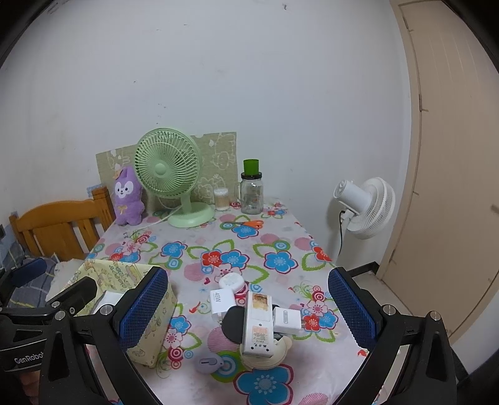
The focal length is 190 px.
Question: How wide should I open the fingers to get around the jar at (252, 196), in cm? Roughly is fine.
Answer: 8 centimetres

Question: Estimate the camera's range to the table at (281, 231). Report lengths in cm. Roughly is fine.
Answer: 58 centimetres

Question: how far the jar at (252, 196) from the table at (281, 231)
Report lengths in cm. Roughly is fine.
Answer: 16 centimetres

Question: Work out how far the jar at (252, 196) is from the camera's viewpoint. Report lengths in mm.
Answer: 658 millimetres

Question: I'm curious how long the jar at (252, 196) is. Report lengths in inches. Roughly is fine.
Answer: 6 inches

